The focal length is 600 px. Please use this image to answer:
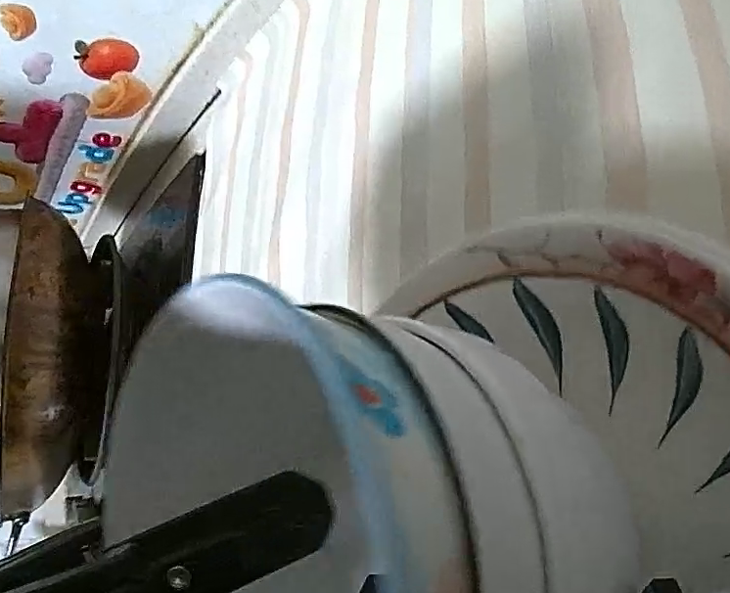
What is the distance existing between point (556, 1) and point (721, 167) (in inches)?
4.08

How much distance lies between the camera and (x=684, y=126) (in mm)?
154

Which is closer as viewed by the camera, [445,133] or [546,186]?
[546,186]

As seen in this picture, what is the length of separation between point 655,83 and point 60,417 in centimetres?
45.0

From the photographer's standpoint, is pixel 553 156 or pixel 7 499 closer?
pixel 553 156

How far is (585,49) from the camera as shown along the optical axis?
0.620 ft

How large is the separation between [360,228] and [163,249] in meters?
0.310

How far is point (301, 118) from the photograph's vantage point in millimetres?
351

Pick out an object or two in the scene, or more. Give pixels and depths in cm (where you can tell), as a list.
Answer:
- leaf-patterned plate (678,381)
- brown pan (41,339): 41.6 cm
- white bowl (207,408)

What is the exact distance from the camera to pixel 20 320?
1.320ft

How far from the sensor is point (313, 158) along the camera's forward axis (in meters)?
0.326

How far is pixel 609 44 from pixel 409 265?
11.4cm

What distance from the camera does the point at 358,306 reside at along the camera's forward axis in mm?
265

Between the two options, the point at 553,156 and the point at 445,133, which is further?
the point at 445,133

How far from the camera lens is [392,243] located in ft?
0.829

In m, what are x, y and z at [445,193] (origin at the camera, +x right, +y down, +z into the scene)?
(0.030, -0.040, 0.232)

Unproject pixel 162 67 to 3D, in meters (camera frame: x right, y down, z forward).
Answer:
(-0.187, -0.209, 0.493)

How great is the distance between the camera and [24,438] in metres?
0.407
